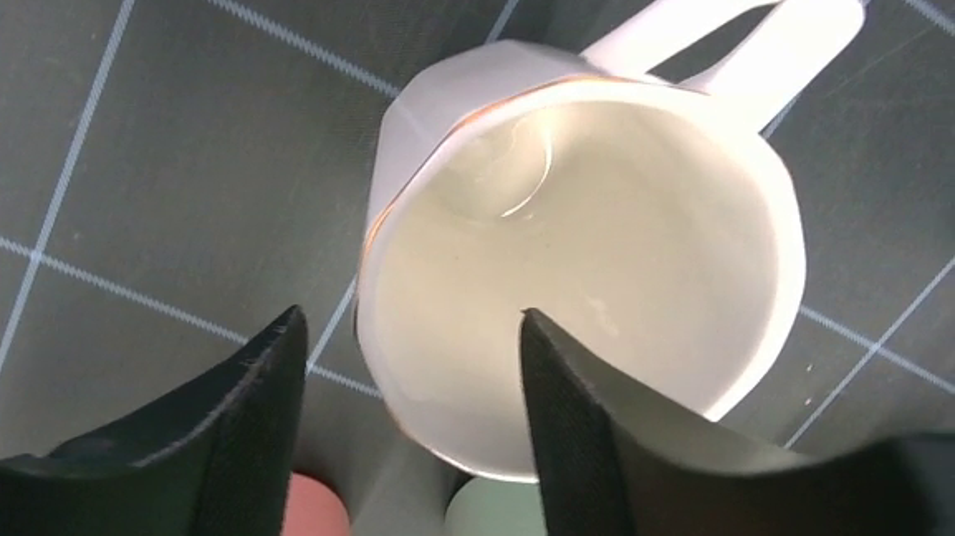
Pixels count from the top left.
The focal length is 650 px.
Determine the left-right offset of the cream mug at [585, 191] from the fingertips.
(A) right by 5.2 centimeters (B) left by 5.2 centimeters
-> A
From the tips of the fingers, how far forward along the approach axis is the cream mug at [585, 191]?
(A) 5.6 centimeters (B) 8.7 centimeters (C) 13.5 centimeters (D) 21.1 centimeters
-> A
